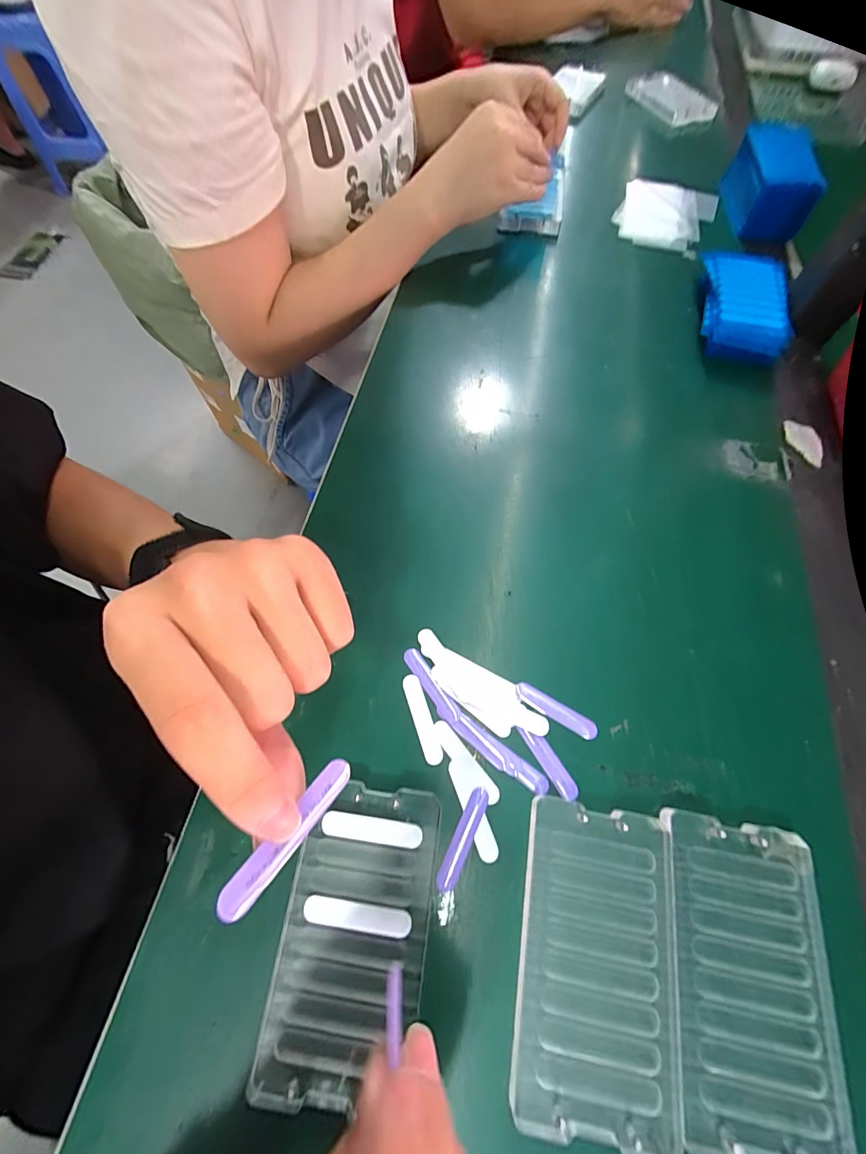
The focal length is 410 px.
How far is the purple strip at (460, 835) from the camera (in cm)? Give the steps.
Opposite edges: (483, 788), (441, 895)
Actual span ≈ 6.0 cm
Apparent span = sqrt((483 - 441)^2 + (895 - 788)^2) = 115 px
Distance = focal length * actual span / apparent span = 410 * 6.0 / 115 = 21.4 cm
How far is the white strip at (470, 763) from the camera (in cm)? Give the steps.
Opposite edges: (434, 724), (495, 804)
Actual span ≈ 5.7 cm
Apparent span = sqrt((495 - 434)^2 + (804 - 724)^2) = 101 px
Distance = focal length * actual span / apparent span = 410 * 5.7 / 101 = 23.1 cm
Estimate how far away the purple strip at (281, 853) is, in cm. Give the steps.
Opposite edges: (347, 761), (218, 921)
Actual span ≈ 6.6 cm
Apparent span = sqrt((347 - 218)^2 + (921 - 761)^2) = 206 px
Distance = focal length * actual span / apparent span = 410 * 6.6 / 206 = 13.1 cm
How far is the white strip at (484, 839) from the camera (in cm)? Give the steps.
Opposite edges: (455, 756), (494, 863)
Actual span ≈ 6.1 cm
Apparent span = sqrt((494 - 455)^2 + (863 - 756)^2) = 114 px
Distance = focal length * actual span / apparent span = 410 * 6.1 / 114 = 21.9 cm
